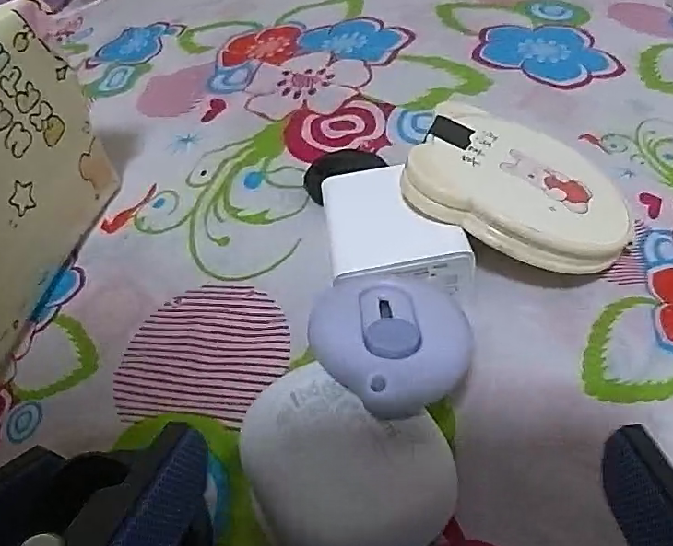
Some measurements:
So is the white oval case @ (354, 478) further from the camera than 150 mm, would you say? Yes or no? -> no
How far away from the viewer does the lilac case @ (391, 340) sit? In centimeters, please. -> Approximately 12.3 cm.
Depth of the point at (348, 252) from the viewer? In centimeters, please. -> Estimated at 15.6 cm.
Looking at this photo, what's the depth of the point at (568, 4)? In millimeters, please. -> 327 mm or so.
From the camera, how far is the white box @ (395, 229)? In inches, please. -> The white box @ (395, 229) sits about 6.3 in away.
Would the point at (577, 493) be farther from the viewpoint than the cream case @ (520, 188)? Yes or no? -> no
